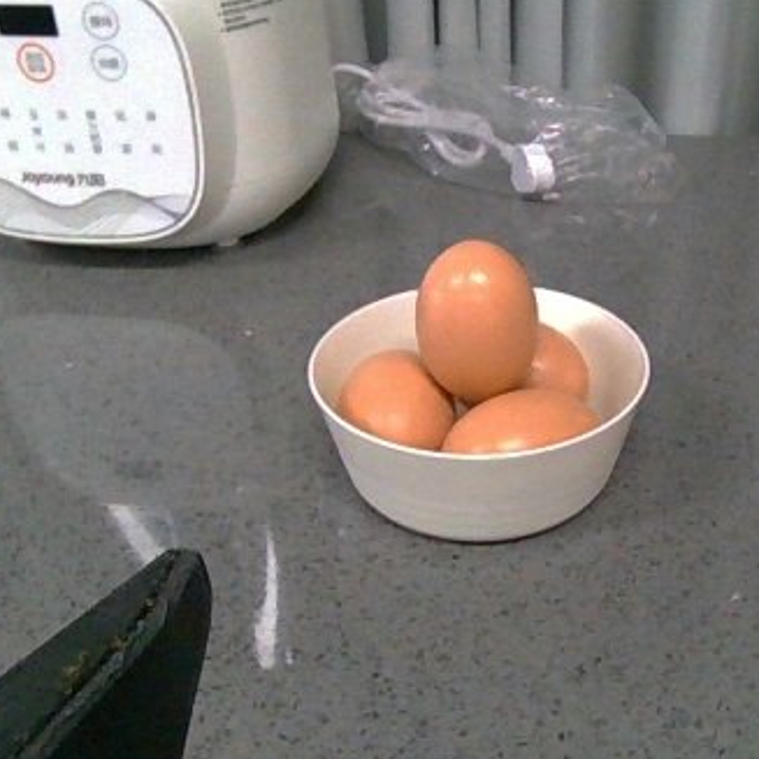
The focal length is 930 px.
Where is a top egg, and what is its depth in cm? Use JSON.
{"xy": [476, 298], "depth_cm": 30.2}
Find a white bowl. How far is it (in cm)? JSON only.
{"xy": [476, 497], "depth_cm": 28.8}
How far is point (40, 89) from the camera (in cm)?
44.4
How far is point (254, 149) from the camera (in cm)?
48.4
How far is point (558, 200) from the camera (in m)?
0.590
